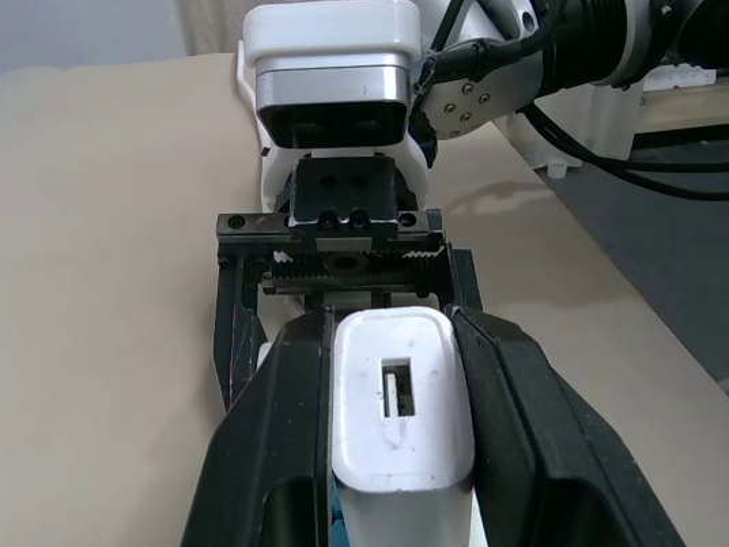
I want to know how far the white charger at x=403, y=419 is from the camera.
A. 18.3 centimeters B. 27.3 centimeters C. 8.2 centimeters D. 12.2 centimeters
C

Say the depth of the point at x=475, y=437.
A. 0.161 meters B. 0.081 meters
B

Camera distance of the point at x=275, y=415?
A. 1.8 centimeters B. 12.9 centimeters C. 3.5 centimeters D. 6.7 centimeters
D

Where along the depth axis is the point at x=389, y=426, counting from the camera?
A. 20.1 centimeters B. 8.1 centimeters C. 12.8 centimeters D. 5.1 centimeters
B

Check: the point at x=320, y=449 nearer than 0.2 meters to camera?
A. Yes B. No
A

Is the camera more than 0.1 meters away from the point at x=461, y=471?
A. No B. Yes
A

